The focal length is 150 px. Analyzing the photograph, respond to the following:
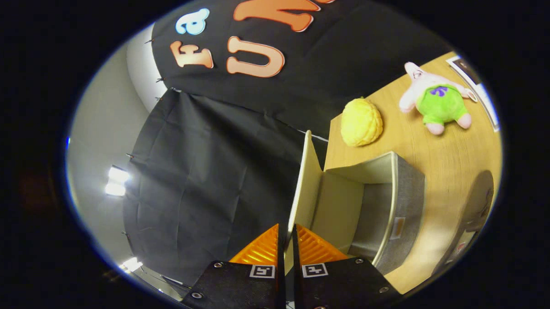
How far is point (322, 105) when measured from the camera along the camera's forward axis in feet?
2.440

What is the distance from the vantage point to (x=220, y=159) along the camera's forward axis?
88.1 cm

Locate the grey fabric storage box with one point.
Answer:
(406, 197)

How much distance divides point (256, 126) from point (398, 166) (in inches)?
34.66

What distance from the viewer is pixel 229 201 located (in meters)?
0.825

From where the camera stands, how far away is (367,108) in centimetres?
35.9

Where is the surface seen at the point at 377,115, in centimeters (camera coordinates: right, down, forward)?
(28.7, -13.4, 33.9)

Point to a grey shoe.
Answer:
(480,197)

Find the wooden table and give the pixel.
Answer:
(445, 156)

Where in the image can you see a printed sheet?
[477, 90]

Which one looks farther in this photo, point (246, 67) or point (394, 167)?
point (246, 67)

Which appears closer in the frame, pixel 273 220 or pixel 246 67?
pixel 246 67

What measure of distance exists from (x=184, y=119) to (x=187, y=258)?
3.674 feet

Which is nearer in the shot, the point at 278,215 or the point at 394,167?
the point at 394,167

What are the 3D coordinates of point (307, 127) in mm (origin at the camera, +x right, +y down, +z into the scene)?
(215, -212, 980)

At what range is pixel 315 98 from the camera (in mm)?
714

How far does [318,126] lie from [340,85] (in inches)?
15.72

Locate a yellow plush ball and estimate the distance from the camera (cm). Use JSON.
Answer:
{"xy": [360, 122], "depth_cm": 36.8}

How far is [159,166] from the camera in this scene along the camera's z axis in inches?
31.64

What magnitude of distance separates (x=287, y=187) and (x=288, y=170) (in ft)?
0.420

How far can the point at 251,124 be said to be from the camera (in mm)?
952

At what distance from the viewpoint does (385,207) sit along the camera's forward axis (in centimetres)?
28.2
